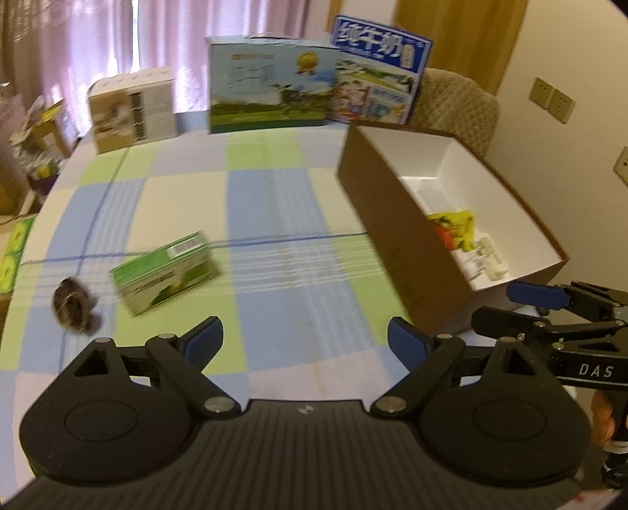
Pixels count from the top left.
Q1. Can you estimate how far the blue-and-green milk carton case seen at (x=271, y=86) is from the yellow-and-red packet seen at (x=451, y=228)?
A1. Just about 0.443 m.

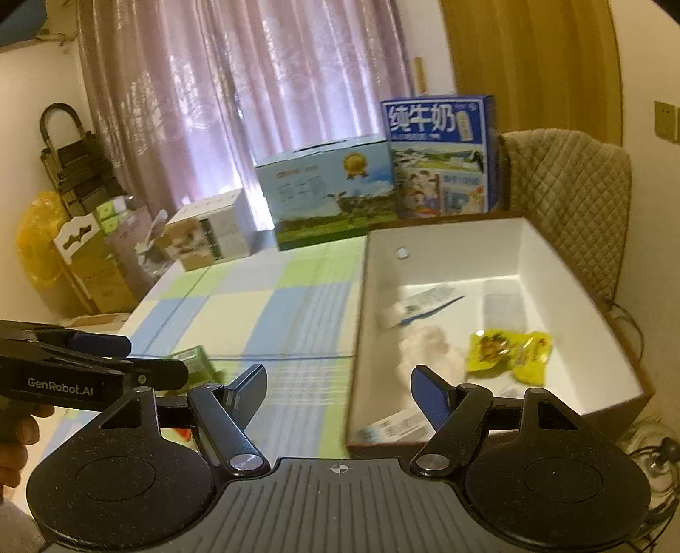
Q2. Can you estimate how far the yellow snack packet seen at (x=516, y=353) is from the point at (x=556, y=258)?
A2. Just about 0.127 m.

